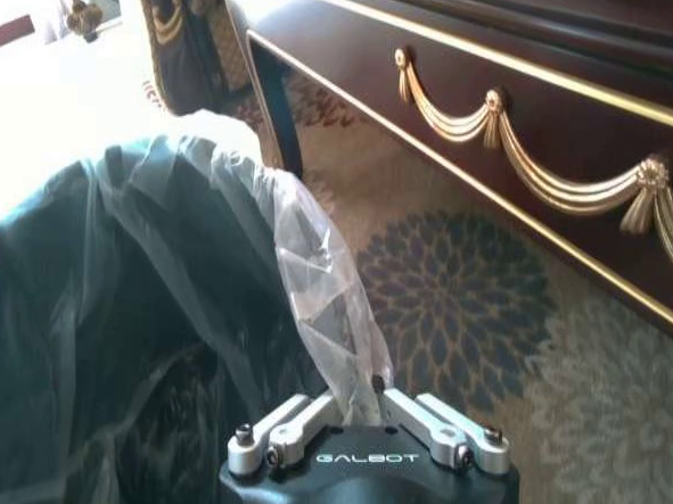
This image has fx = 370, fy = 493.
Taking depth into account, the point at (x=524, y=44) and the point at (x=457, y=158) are 0.11 m apart.
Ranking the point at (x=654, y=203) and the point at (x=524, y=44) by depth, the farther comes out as the point at (x=524, y=44).
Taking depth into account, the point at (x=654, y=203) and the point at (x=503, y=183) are 0.11 m apart.
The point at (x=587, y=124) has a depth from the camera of 0.24 m.
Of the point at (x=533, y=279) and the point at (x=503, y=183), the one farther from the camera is the point at (x=533, y=279).
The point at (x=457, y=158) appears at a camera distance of 0.35 m.
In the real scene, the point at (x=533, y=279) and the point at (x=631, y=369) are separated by 0.17 m, point to point.
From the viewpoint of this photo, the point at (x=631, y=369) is 0.52 m away.
